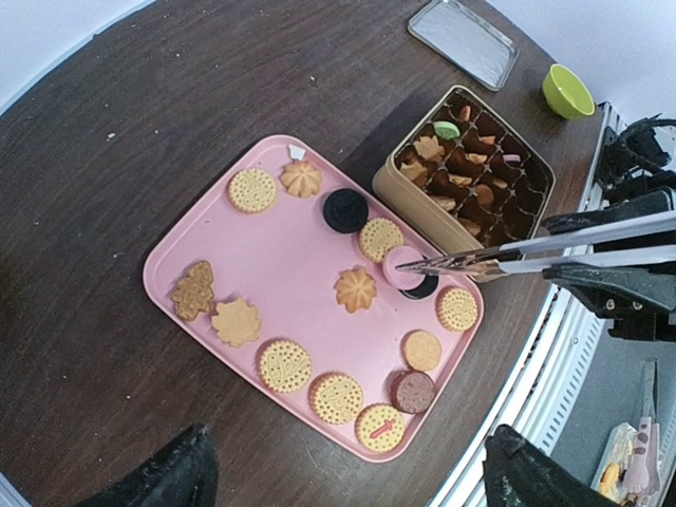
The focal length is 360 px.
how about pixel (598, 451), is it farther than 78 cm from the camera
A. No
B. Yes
A
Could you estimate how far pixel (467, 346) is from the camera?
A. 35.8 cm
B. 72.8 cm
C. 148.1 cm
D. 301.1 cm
A
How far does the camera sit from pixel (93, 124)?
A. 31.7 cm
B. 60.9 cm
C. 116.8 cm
A
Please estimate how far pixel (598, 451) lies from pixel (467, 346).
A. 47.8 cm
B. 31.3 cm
B
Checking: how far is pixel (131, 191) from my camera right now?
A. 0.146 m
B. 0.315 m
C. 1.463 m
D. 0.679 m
B
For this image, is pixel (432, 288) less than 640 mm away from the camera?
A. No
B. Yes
B
